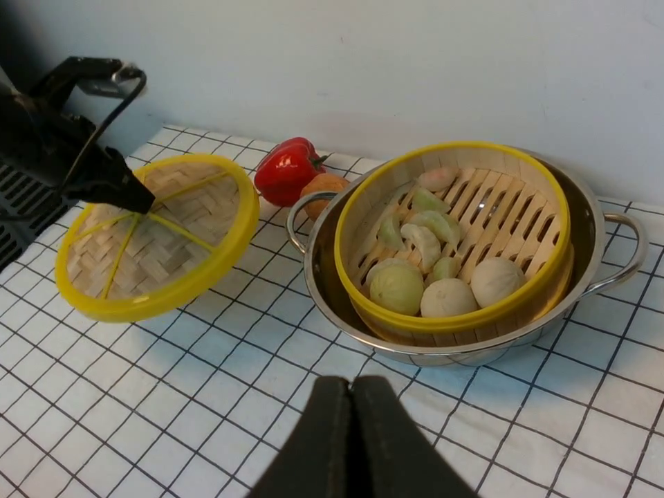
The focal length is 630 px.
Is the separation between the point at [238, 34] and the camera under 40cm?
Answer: No
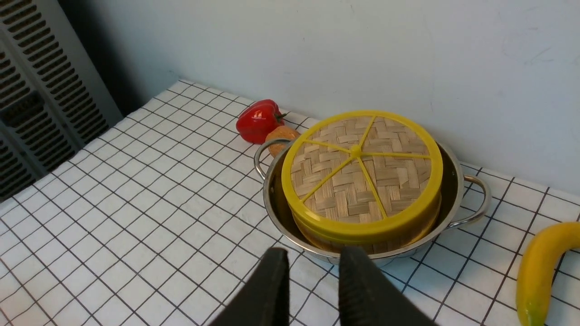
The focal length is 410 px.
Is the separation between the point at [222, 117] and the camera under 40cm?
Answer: No
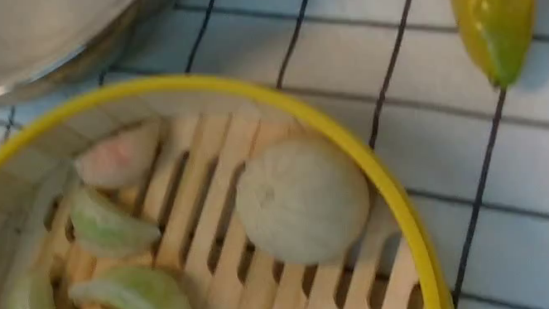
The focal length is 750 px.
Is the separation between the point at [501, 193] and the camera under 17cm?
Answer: No
